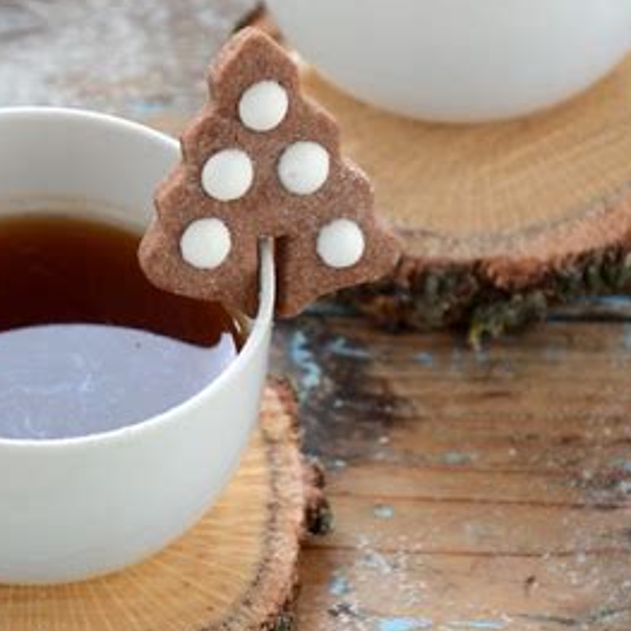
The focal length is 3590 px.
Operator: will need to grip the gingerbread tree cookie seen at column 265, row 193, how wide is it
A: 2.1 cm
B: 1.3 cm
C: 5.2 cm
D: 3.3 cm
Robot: C
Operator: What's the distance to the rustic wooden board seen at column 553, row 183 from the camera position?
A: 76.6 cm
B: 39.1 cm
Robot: A
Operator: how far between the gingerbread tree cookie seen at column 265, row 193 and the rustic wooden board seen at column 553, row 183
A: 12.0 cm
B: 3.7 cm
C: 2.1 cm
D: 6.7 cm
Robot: A
